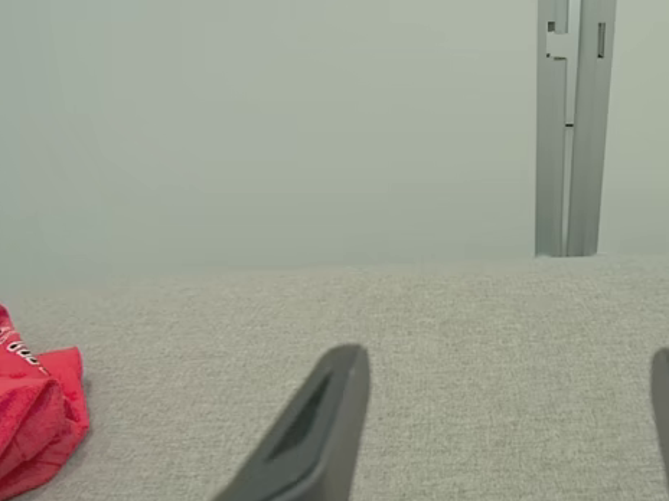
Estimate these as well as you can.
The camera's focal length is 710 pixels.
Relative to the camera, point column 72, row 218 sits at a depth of 89 cm.
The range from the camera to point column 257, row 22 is 78 cm.
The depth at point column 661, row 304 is 41 cm.
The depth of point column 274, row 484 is 8 cm.
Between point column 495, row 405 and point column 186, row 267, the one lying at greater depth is point column 186, row 267.
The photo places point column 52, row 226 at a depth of 89 cm.
